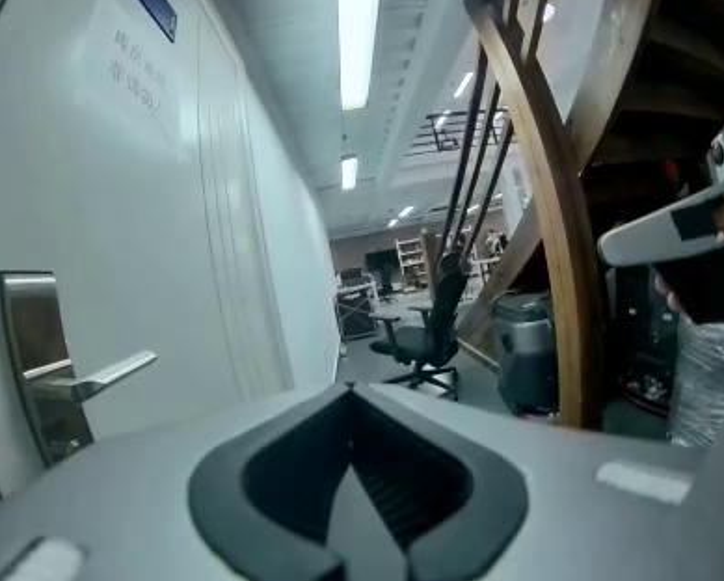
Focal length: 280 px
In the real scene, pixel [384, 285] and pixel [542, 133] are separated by 127 inches, point to point.
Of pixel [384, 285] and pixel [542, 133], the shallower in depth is pixel [542, 133].
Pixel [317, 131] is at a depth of 99 inches.
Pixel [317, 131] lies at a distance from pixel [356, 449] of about 117 inches.
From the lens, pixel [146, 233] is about 15 inches away.
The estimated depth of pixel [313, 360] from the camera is 67 inches.
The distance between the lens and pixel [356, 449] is 4 inches.
